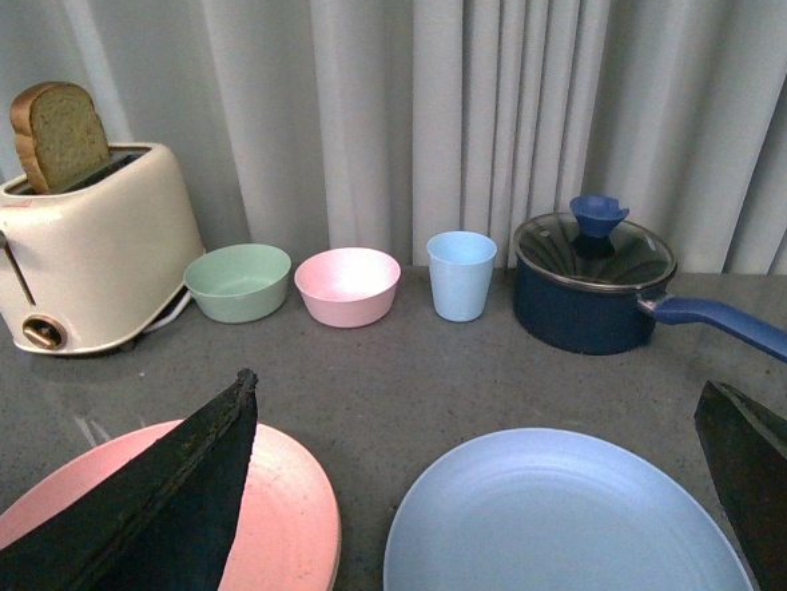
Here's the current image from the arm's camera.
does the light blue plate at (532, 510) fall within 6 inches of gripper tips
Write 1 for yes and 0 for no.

0

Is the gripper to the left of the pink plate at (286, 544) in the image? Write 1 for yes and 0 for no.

0

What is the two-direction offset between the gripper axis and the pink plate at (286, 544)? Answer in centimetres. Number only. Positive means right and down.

-10, 26

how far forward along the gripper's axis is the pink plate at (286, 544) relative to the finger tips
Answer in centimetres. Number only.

14

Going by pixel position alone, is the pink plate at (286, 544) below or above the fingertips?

below

